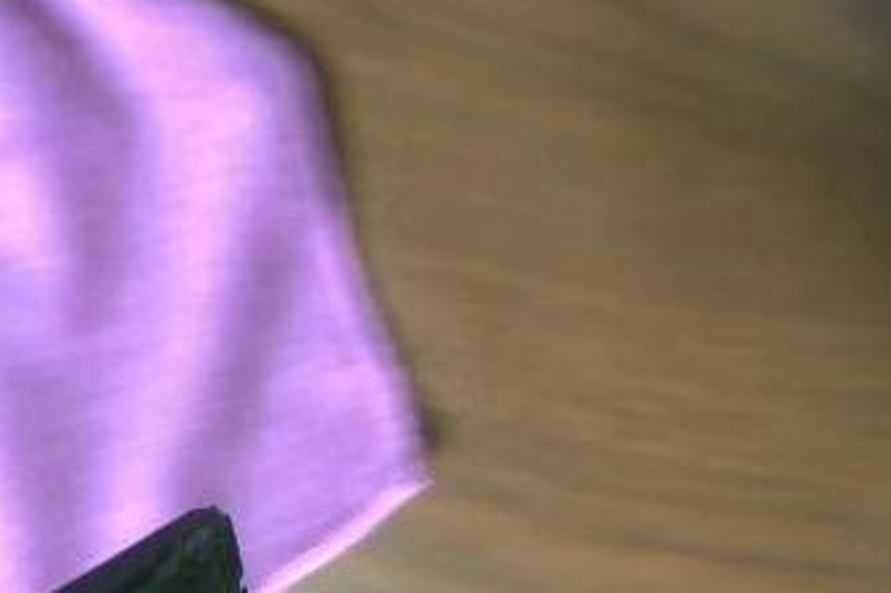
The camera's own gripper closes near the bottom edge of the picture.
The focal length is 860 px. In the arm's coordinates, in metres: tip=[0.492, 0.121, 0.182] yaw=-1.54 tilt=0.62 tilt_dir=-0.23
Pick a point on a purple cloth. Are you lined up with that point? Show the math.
Purple cloth: at (64, 349)
Going straight down, the gripper lands at: (473, 465)
Error right in the image ≈ -0.125 m
Error up in the image ≈ 0.034 m
Image right, in the arm's axes = (cos(yaw), sin(yaw)) = (cos(-1.54), sin(-1.54)) = (0.031, -1.000)
Image up, in the arm's axes = (-sin(yaw), cos(yaw)) = (1.000, 0.031)
Move = error right * image right + error up * image up = -0.125 * (0.031, -1.000) + 0.034 * (1.000, 0.031) = (0.030, 0.126) m
Target = tip + move = (0.492, 0.121) + (0.030, 0.126) = (0.522, 0.247) m
Length of the move = sqrt(0.030^2 + 0.126^2) = 0.130 m
Lined up (within 0.02 m)? 0.130 >= 0.02, so no
